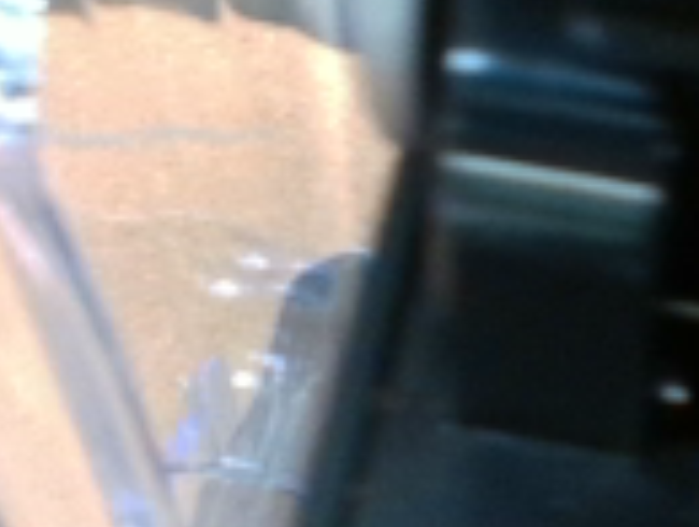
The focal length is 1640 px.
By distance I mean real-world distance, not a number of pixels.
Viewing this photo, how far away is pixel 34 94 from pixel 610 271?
0.06 m

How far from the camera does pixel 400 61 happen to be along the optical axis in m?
0.09

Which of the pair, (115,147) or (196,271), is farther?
(196,271)

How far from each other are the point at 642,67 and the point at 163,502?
0.11 metres

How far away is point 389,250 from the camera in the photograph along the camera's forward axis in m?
0.10

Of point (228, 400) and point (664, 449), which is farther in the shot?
point (228, 400)

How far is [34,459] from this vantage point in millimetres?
165

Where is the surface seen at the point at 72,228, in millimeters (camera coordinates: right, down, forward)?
(-23, -3, 139)

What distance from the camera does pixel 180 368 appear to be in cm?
16.9

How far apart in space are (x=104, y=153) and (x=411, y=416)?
5.5cm

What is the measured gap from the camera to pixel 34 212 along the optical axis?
5.28 inches

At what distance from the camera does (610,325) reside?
0.08m

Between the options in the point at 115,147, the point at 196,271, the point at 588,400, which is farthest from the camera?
the point at 196,271

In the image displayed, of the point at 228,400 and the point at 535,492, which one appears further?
the point at 228,400

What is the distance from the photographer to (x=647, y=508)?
91mm

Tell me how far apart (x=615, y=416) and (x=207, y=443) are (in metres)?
0.10

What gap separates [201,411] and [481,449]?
0.284 ft

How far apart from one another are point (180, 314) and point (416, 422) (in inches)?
2.92

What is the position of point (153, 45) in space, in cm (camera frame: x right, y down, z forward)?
(-1.7, -1.9, 14.6)

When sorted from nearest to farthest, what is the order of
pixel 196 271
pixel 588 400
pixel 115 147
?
1. pixel 588 400
2. pixel 115 147
3. pixel 196 271

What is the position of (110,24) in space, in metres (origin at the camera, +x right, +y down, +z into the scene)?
(-0.020, -0.020, 0.137)

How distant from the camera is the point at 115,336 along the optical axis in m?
0.15

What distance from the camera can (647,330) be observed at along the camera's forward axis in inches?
3.26
